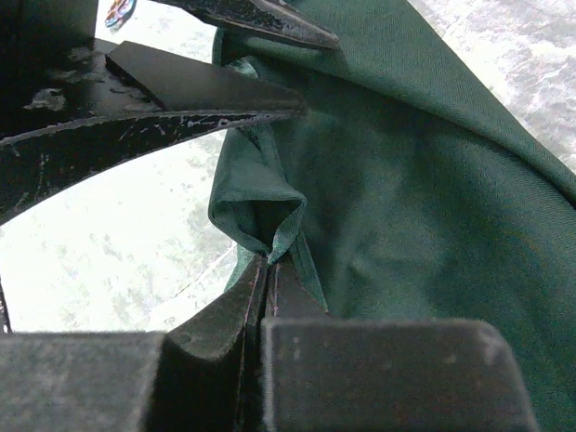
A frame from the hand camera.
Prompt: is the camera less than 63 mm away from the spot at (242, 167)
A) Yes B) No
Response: B

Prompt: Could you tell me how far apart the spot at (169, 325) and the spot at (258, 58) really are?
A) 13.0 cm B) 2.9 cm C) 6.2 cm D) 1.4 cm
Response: A

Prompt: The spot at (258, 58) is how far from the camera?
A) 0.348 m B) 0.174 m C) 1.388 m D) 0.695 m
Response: B

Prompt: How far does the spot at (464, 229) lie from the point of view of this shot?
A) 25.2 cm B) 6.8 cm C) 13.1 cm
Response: C

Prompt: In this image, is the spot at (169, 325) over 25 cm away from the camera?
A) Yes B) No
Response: B

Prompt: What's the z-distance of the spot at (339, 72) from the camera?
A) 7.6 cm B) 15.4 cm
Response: B

